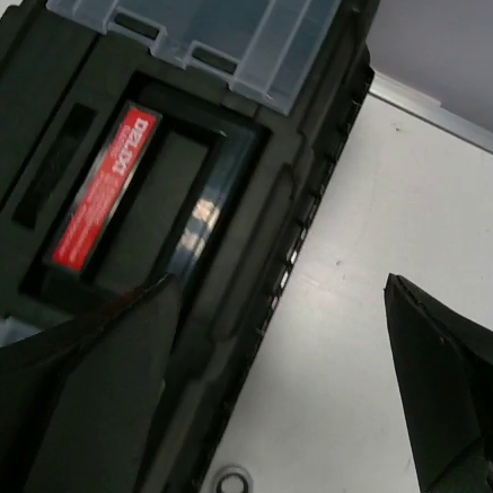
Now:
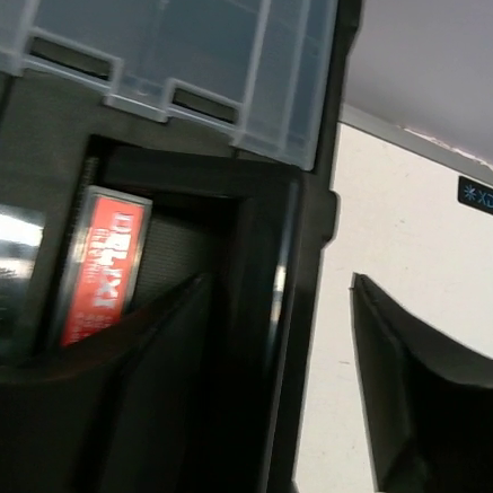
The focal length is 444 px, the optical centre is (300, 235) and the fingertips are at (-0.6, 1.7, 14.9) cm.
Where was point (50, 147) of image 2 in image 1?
[111, 75]
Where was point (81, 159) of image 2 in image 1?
[126, 84]
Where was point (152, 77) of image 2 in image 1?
[185, 40]
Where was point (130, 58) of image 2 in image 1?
[174, 28]
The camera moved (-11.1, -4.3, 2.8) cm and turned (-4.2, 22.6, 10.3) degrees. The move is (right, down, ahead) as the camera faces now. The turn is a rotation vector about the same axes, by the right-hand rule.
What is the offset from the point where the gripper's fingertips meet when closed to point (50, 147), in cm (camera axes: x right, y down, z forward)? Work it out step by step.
Same point in image 1: (111, 75)
Lens distortion: small
With the camera's turn undone = (111, 75) rotated by (4.2, -22.6, -10.3) degrees = (-211, 45)
Shift in x = -211 - 50 = -261 px
Pixels from centre = -211 - 300 = -511 px
Depth = (focal length * move right - pixels from centre * move ahead) / shift = (444 * (-11.1) - (-511) * 2.8) / (-261) = (-4928.4 - (-1430.8)) / (-261) = -3497.6 / (-261) = 13.4 cm
Right of the camera: about -7.7 cm
Down from the camera: about -2.7 cm
From the fingertips = (right, down, depth) - fingertips = (-7.7, -2.7, 13.4) - (-0.6, 1.7, 14.9) = (-7.1, -4.4, -1.5) cm
Is that point where the fingertips would close? no
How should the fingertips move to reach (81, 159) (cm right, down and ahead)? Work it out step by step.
Same point in image 1: (126, 84)
Lens distortion: small
With the camera's turn undone = (126, 84) rotated by (4.2, -22.6, -10.3) degrees = (-181, 57)
Shift in x = -181 - 81 = -262 px
Pixels from centre = -181 - 300 = -481 px
Depth = (focal length * move right - pixels from centre * move ahead) / shift = (444 * (-11.1) - (-481) * 2.8) / (-262) = (-4928.4 - (-1346.8)) / (-262) = -3581.6 / (-262) = 13.7 cm
Right of the camera = (x - centre x) * depth / focal length = (81 - 300) * 13.7 / 444 = -6.8 cm
Down from the camera = (y - centre y) * depth / focal length = (159 - 235) * 13.7 / 444 = -2.3 cm
From the fingertips = (right, down, depth) - fingertips = (-6.8, -2.3, 13.7) - (-0.6, 1.7, 14.9) = (-6.2, -4.0, -1.2) cm
Is that point where the fingertips would close? no
